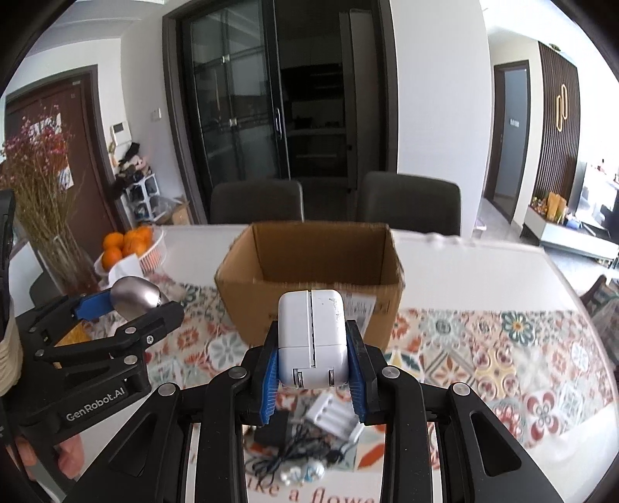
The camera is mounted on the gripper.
Input: Do you know how wide the white plug adapter @ [312, 351] is? (in millimetres) Return JSON.
Output: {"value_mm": 26}
Input: How far away from the viewer does the white plug adapter @ [312, 351] sit? (in millimetres) Return JSON.
Output: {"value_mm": 85}
Input: Compute the norm of the vector from the white plug adapter @ [312, 351] to the cardboard box @ [274, 259]. (in millimetres) Return JSON.
Output: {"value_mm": 360}
